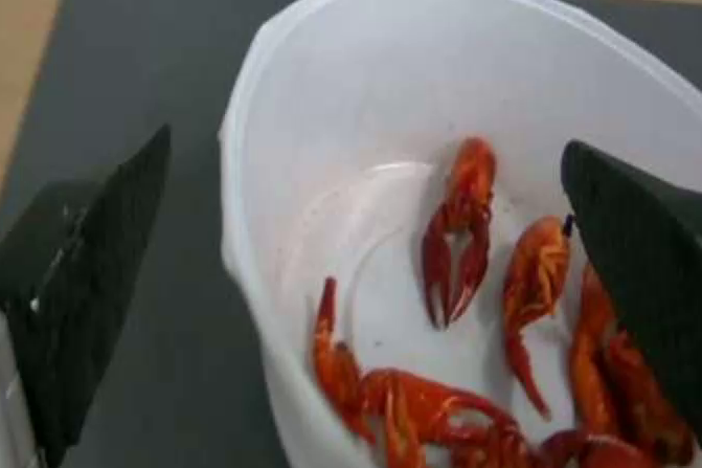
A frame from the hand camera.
<question>Determine whether the shells is narrower than 48 mm.
1. No
2. Yes</question>
<answer>2</answer>
<question>What's the range from the camera to the shells?
1. 149 mm
2. 278 mm
3. 80 mm</question>
<answer>2</answer>
